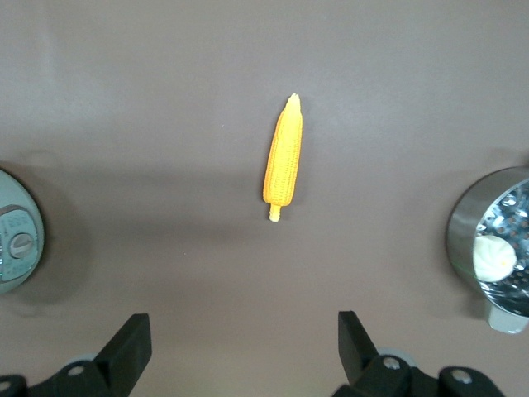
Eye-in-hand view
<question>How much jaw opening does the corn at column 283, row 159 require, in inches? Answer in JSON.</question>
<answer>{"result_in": 1.9}</answer>
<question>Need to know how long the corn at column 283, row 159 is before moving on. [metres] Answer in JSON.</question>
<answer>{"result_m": 0.210}</answer>
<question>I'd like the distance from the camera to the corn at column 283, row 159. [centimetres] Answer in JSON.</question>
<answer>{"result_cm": 50.3}</answer>
